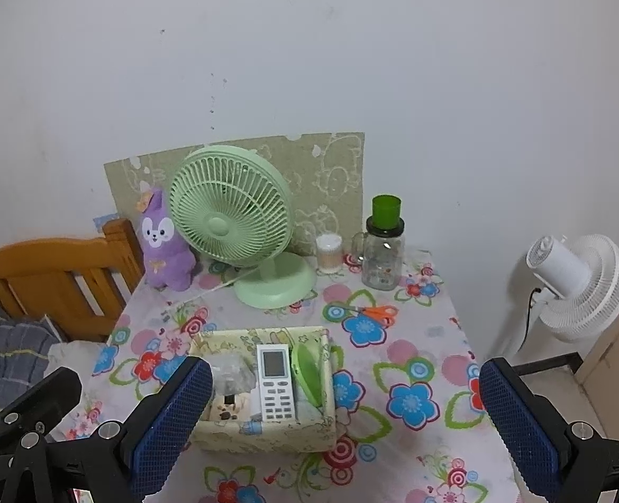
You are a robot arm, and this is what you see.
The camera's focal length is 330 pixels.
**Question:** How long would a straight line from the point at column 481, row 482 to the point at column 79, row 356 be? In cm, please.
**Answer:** Estimated: 84.5 centimetres.

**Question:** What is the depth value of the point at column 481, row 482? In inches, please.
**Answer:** I'd estimate 12.0 inches.

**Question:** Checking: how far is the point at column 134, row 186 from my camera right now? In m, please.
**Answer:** Close to 0.679 metres.

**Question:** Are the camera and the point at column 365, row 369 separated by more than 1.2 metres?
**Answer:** No.

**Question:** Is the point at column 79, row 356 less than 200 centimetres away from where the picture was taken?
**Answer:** Yes.

